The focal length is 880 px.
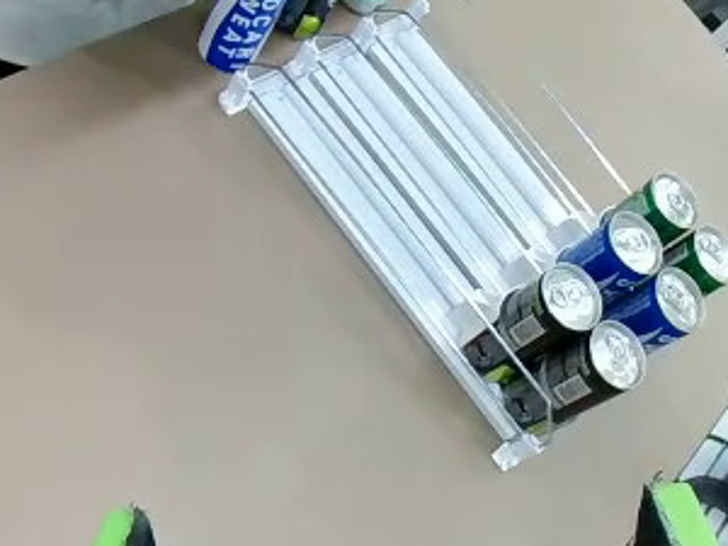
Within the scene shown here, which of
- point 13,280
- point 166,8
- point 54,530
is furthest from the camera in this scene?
point 166,8

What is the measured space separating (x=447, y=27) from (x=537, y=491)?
46.0 cm

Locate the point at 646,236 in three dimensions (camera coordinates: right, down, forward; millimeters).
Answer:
(214, -27, 643)

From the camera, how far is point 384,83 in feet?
2.559

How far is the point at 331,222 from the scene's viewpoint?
699 millimetres

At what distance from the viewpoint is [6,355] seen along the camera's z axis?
0.543 m

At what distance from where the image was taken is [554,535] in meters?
0.670

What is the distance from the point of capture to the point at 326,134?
725 millimetres

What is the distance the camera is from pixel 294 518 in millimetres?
586

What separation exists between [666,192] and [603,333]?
14.9 centimetres

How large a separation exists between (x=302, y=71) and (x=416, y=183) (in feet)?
0.449

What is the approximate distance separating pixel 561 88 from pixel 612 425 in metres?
0.363

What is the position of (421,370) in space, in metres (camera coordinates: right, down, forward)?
(0.044, 0.075, 0.679)

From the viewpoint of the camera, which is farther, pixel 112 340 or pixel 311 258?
pixel 311 258

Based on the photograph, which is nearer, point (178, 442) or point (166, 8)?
point (178, 442)

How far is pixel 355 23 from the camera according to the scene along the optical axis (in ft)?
2.644

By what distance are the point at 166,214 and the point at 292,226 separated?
0.101 metres

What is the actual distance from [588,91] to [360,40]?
0.284 meters

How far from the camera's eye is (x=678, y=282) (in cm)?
63.8

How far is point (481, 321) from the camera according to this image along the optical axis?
709 millimetres

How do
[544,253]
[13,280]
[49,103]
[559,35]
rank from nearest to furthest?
1. [13,280]
2. [49,103]
3. [544,253]
4. [559,35]

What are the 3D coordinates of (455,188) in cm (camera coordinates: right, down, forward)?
(8.0, -7.4, 76.3)

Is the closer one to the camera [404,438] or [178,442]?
[178,442]
